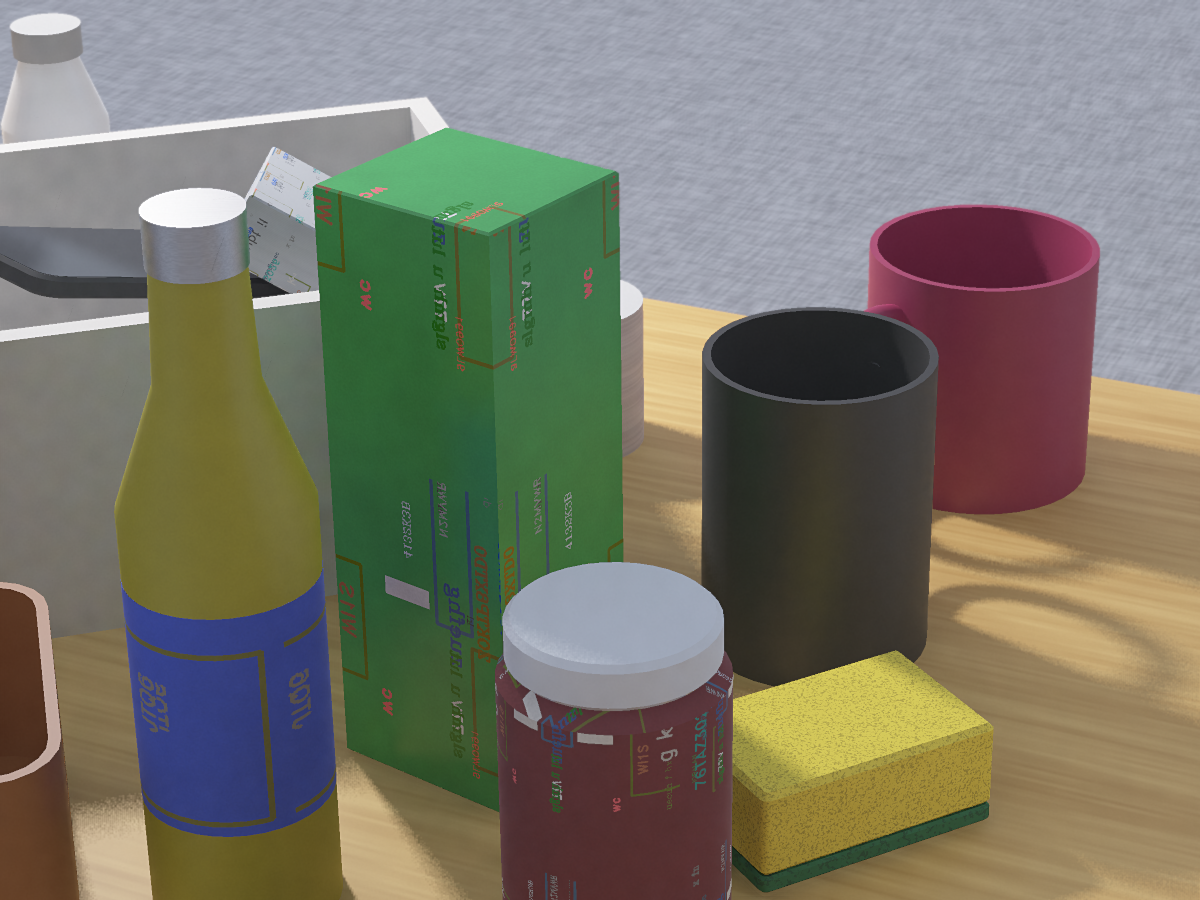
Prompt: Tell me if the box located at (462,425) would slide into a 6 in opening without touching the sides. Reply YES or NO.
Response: YES

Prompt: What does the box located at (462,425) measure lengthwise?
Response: Best guess, 8.7 in.

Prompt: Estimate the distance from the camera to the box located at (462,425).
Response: Close to 35.1 in.

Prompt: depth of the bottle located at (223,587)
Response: Approximately 32.7 in.

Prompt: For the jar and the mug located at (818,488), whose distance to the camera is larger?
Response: Probably the mug.

